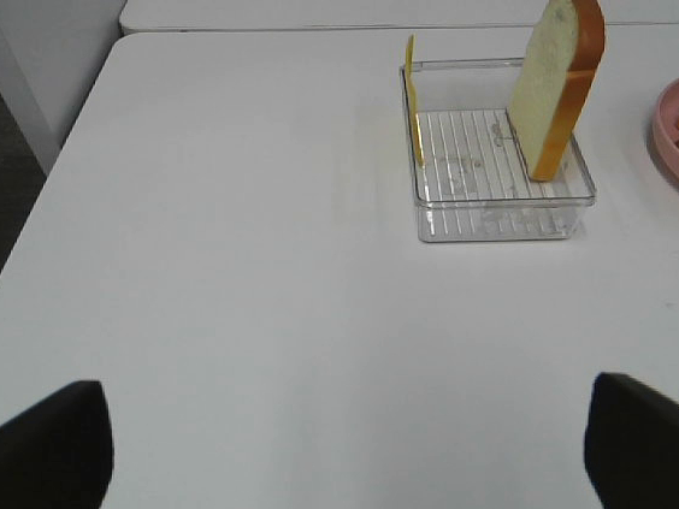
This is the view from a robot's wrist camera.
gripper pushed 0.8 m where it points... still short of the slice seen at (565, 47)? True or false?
false

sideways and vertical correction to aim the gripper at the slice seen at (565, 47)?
right: 0.17 m, up: 0.06 m

